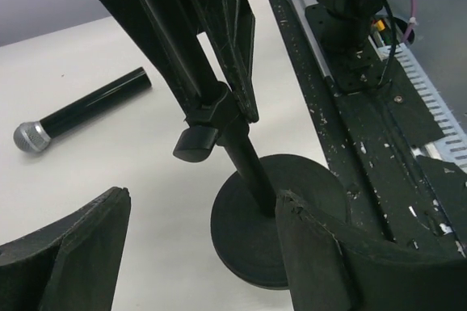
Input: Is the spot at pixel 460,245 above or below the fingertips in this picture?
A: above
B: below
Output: B: below
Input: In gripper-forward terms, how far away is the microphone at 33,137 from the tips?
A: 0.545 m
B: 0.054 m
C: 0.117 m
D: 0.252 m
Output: D: 0.252 m
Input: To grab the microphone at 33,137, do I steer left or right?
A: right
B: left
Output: B: left
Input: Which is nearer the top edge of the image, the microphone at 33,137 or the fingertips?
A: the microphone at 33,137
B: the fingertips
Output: A: the microphone at 33,137
